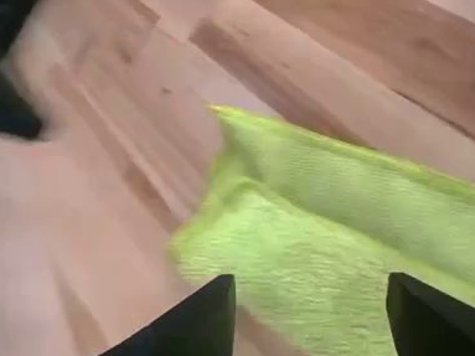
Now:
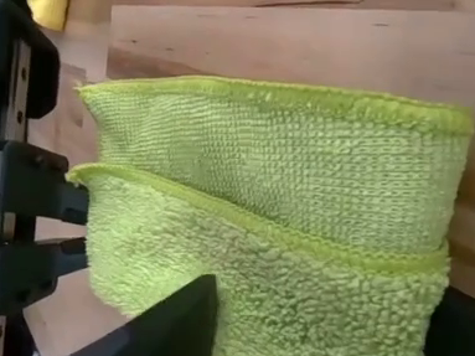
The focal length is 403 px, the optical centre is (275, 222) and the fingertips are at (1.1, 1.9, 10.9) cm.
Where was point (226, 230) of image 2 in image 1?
[393, 267]
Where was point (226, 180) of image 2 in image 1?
[394, 233]
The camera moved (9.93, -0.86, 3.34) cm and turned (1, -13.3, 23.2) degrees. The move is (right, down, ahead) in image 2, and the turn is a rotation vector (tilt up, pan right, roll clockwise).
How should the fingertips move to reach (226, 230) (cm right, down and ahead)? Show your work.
In image 1: (393, 267)
Lens distortion: small
Without the rotation = (393, 267) rotated by (-1, 13.3, -23.2) degrees = (513, 203)
Disparity in x = 513 - 226 = 287 px
Pixels from centre = 513 - 275 = 238 px
Depth = (focal length × move right - pixels from centre × move ahead) / disparity = (403 × 9.93 - 238 × 3.34) / 287 = (4001.79 - 794.92) / 287 = 3206.87 / 287 = 11.2 cm
Right of the camera = (x - centre x) × depth / focal length = (226 - 275) × 11.2 / 403 = -1.4 cm
Down from the camera = (y - centre y) × depth / focal length = (230 - 222) × 11.2 / 403 = 0.2 cm
Offset = (right, down, depth) - fingertips = (-1.4, 0.2, 11.2) - (1.1, 1.9, 10.9) = (-2.5, -1.7, 0.3) cm
Between the fingers? maybe
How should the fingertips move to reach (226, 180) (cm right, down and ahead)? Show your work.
In image 1: (394, 233)
Lens distortion: small
Without the rotation = (394, 233) rotated by (-1, 13.3, -23.2) degrees = (498, 169)
Disparity in x = 498 - 226 = 272 px
Pixels from centre = 498 - 275 = 223 px
Depth = (focal length × move right - pixels from centre × move ahead) / disparity = (403 × 9.93 - 223 × 3.34) / 272 = (4001.79 - 744.82) / 272 = 3256.97 / 272 = 12.0 cm
Right of the camera = (x - centre x) × depth / focal length = (226 - 275) × 12.0 / 403 = -1.5 cm
Down from the camera = (y - centre y) × depth / focal length = (180 - 222) × 12.0 / 403 = -1.3 cm
Offset = (right, down, depth) - fingertips = (-1.5, -1.3, 12.0) - (1.1, 1.9, 10.9) = (-2.6, -3.2, 1.1) cm
Between the fingers? no
